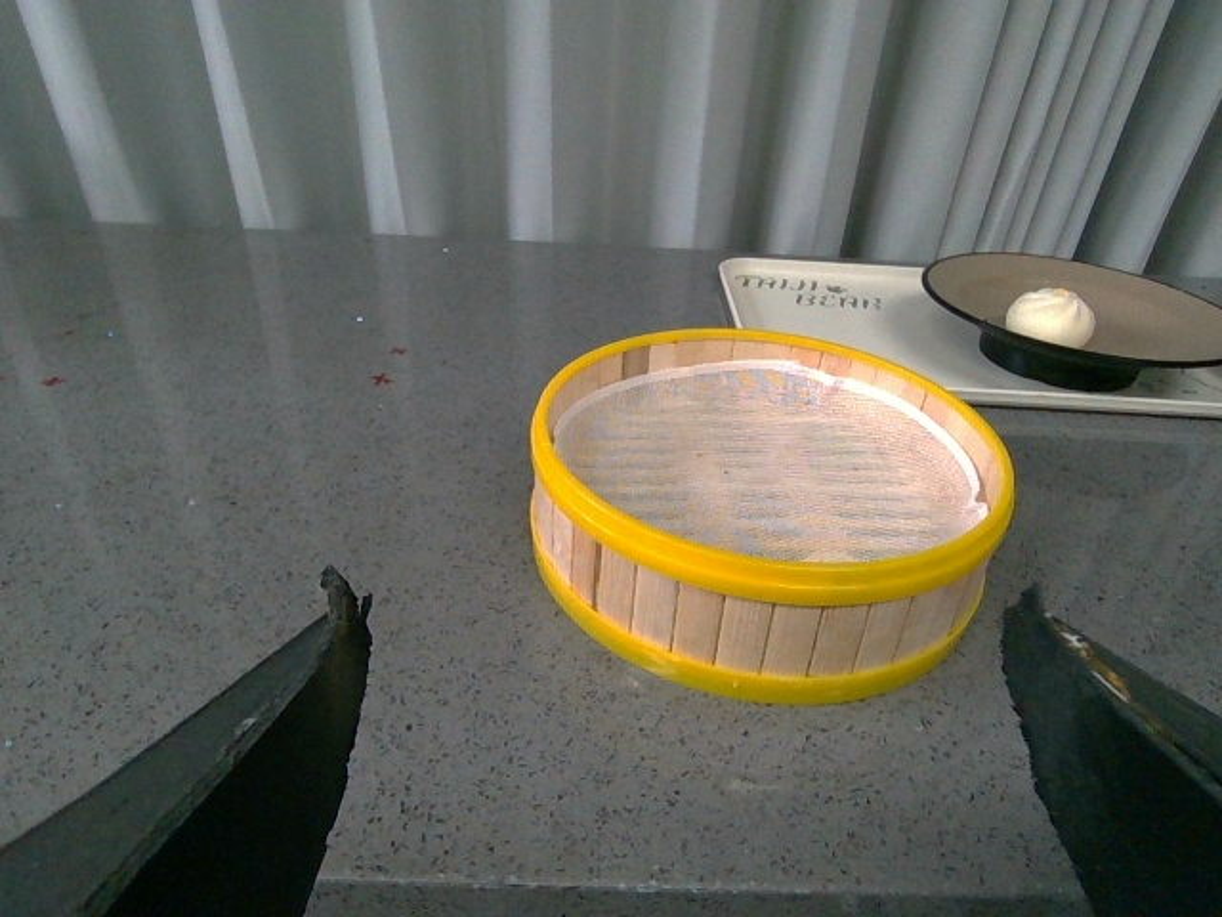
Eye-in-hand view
Between the cream-white bun located at <1051, 314> and the round yellow-rimmed wooden steamer basket located at <722, 621>, the tinier object in reality is the cream-white bun.
Since the round yellow-rimmed wooden steamer basket located at <722, 621> won't move, the cream-white bun located at <1051, 314> must go to the left in the image to meet it.
The round yellow-rimmed wooden steamer basket located at <722, 621> is the target; the vertical direction the cream-white bun located at <1051, 314> needs to travel in the image is down.
Relative to the round yellow-rimmed wooden steamer basket located at <722, 621>, the cream-white bun located at <1051, 314> in camera depth is farther.
